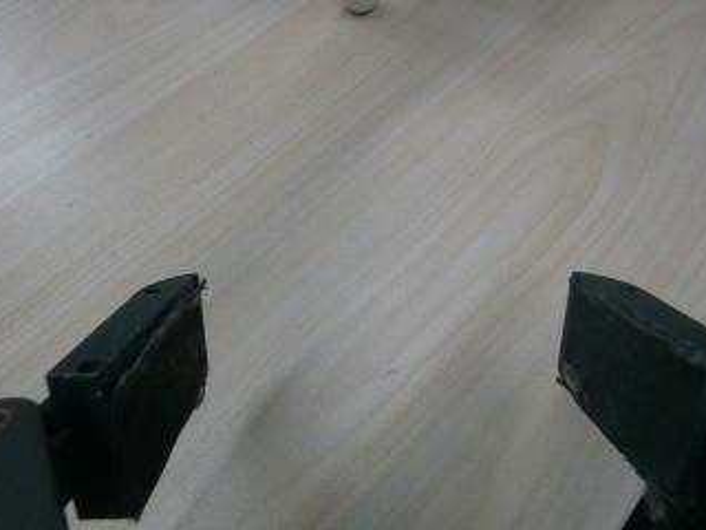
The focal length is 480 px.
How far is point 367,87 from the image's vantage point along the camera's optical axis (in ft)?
0.572

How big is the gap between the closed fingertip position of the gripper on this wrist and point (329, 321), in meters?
0.023

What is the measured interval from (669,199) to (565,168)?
0.031 m

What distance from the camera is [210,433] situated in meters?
0.116

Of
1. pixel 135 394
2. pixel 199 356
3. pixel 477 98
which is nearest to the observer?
pixel 135 394

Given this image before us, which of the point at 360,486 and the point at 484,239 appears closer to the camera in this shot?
the point at 360,486

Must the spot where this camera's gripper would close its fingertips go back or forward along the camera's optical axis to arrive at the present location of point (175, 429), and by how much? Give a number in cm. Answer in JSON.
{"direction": "back", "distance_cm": 3.1}

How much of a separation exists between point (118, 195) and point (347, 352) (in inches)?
3.68

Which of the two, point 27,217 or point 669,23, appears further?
point 669,23

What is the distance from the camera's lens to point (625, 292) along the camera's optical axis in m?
0.080

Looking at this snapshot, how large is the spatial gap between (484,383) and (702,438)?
0.192ft

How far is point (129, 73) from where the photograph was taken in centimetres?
18.6

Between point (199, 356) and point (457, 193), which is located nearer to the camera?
point (199, 356)

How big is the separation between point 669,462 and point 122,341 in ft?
0.264

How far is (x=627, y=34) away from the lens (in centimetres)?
18.1

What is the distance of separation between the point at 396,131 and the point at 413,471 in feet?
0.349

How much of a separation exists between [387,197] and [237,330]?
60mm

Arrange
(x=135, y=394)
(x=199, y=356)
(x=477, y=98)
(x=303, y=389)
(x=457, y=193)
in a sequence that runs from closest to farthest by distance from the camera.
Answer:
1. (x=135, y=394)
2. (x=199, y=356)
3. (x=303, y=389)
4. (x=457, y=193)
5. (x=477, y=98)

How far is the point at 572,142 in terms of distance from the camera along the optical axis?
0.511 ft

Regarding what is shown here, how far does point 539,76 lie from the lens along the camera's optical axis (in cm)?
17.2

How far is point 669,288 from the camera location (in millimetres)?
129

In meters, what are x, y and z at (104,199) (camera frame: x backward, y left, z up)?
(-0.155, 0.081, 0.021)

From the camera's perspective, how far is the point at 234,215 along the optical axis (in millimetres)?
149

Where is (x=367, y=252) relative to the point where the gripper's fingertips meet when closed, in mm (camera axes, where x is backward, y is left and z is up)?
(-26, 4, 11)

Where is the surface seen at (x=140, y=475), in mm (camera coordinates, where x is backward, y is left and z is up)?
(-70, 32, -31)

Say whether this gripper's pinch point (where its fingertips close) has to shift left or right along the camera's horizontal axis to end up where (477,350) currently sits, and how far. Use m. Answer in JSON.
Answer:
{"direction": "right", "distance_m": 0.024}

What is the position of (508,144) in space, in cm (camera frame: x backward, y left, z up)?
(-15.7, -5.1, 3.9)
